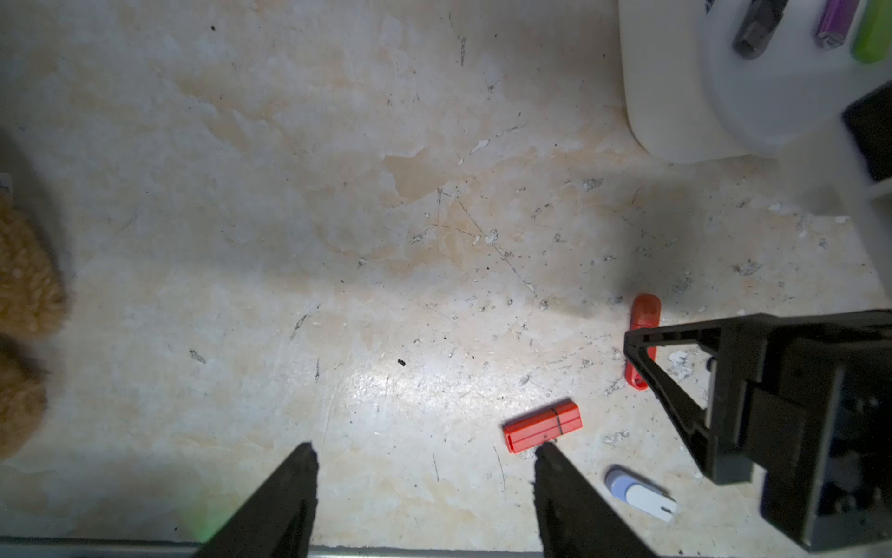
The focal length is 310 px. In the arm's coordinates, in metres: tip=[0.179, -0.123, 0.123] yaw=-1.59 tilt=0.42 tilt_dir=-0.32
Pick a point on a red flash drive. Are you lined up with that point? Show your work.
Red flash drive: pixel (646, 307)
Going straight down, the gripper lands at: (416, 348)
Offset right in the picture ≈ 0.161 m
Offset up in the picture ≈ 0.023 m
Picture right, in the arm's axes = (cos(yaw), sin(yaw)) = (cos(-1.59), sin(-1.59)) = (-0.019, -1.000)
Picture up, in the arm's axes = (-sin(yaw), cos(yaw)) = (1.000, -0.019)
Move = offset right × picture right + offset up × picture up = 0.161 × (-0.019, -1.000) + 0.023 × (1.000, -0.019) = (0.020, -0.161) m
Target = tip + move = (0.179, -0.123) + (0.020, -0.161) = (0.199, -0.284) m
Distance to move = √(0.020² + (-0.161)²) = 0.162 m
Lined up (within 0.02 m)? 0.162 ≥ 0.02, so no
